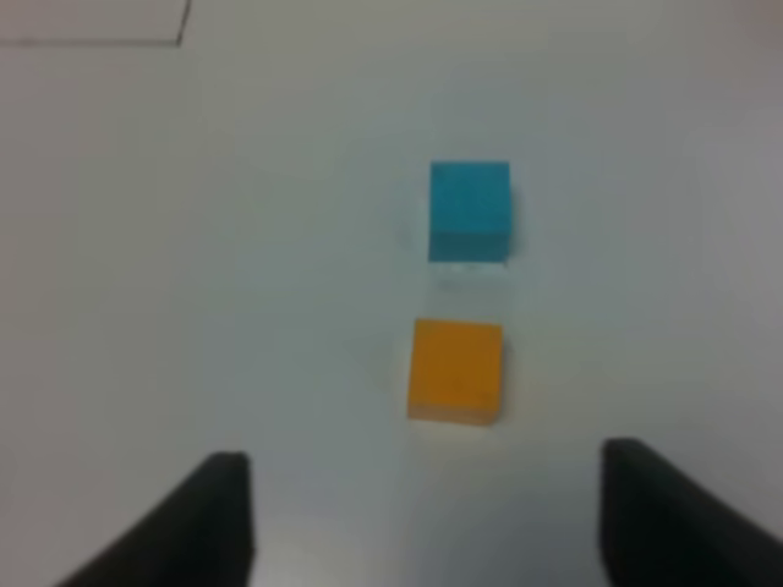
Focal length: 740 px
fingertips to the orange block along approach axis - 196 mm
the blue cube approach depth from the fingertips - 256 mm
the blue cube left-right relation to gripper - Right
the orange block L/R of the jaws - Right
